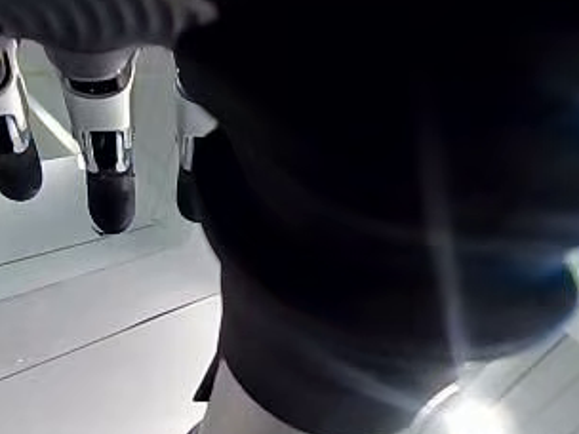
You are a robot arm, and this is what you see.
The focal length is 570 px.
3D distance between the surface at (x=126, y=360) and the surface at (x=65, y=425) = 21 centimetres.
3D distance between the surface at (x=545, y=297) and the surface at (x=90, y=134) = 14 centimetres.
3D distance between the surface at (x=376, y=429) and the surface at (x=404, y=360) = 3 centimetres.
